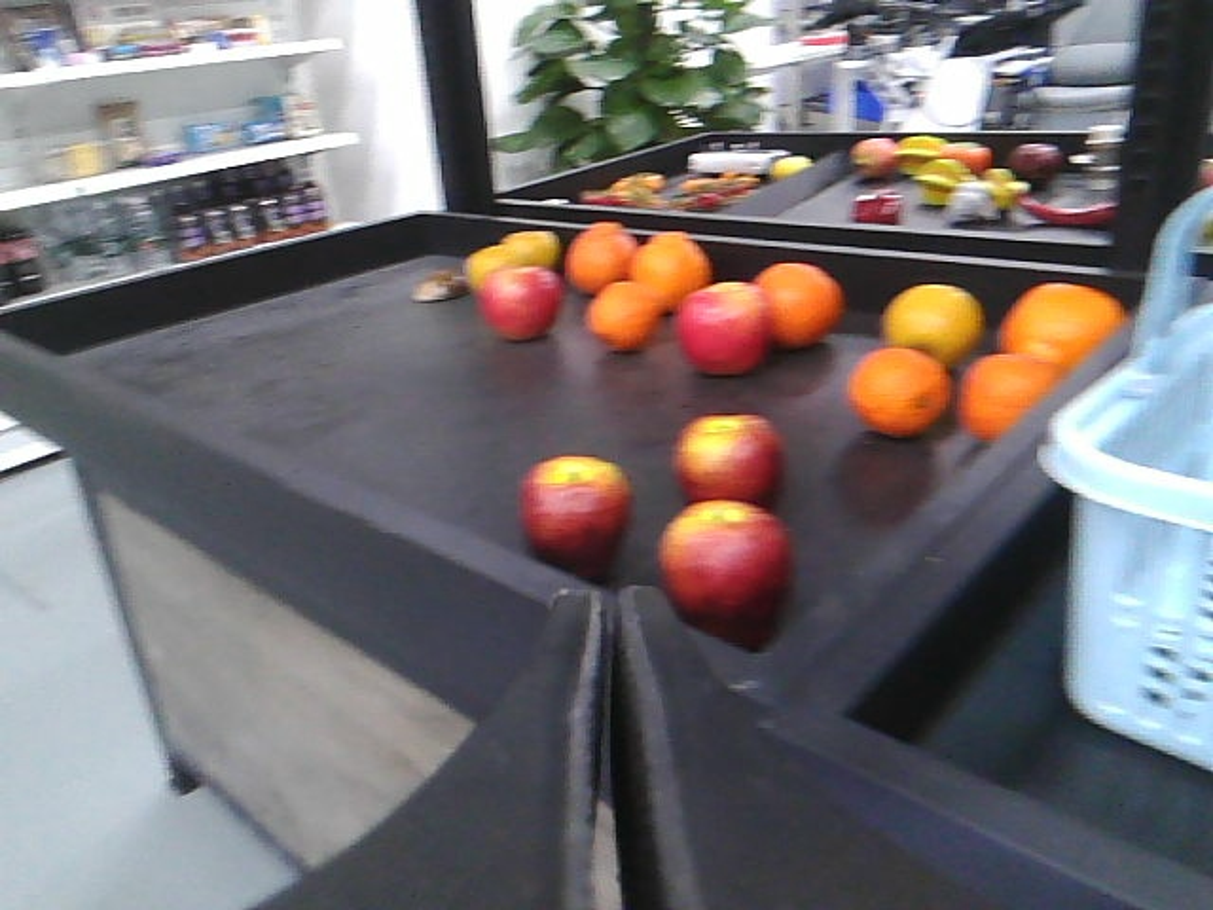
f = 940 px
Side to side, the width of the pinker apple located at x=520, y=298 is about 0.095 m.
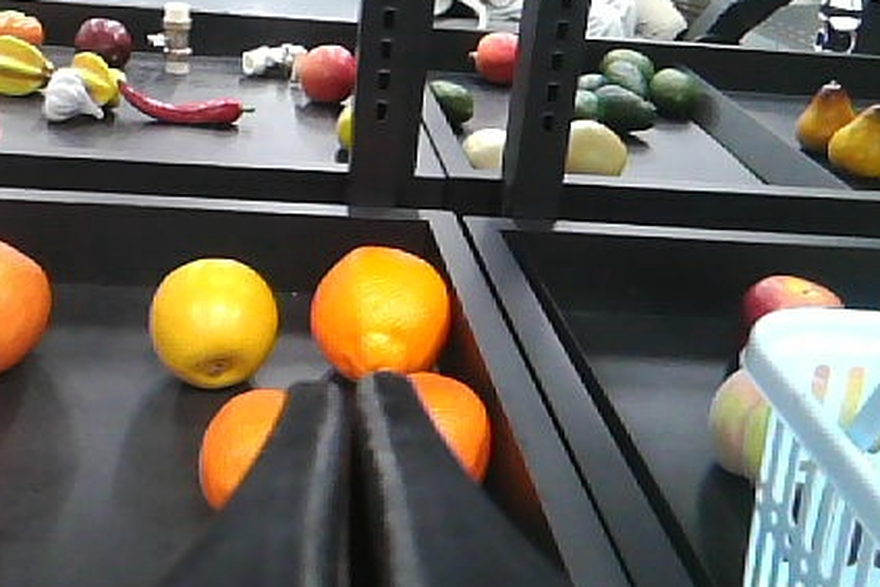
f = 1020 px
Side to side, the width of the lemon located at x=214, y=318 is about 0.082 m.
